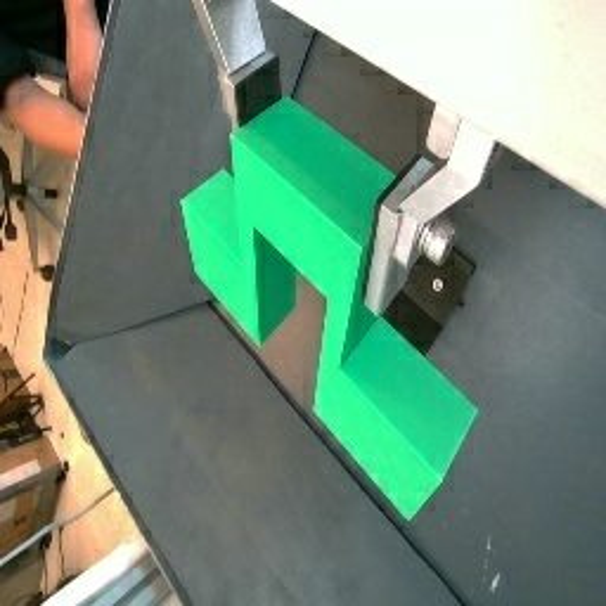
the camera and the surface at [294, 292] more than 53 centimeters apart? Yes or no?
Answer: No.
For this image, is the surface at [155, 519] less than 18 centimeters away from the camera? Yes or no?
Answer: No.
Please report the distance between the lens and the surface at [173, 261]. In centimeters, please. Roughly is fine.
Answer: ~51 centimeters.
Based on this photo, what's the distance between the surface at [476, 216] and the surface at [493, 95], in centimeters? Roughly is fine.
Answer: ~34 centimeters.
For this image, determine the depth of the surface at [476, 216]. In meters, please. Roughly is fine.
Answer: ~0.37 meters.
